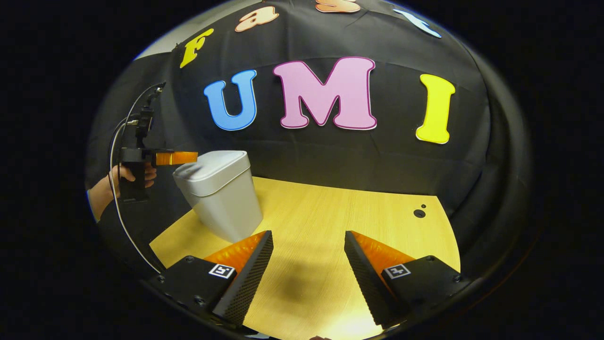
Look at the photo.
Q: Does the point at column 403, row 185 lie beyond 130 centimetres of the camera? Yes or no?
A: no
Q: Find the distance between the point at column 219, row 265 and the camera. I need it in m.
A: 0.067
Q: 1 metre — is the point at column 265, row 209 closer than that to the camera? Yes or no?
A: yes
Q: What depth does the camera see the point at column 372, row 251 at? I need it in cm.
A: 9.9
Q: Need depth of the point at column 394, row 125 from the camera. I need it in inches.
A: 16.7
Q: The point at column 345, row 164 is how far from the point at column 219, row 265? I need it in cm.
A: 58.8
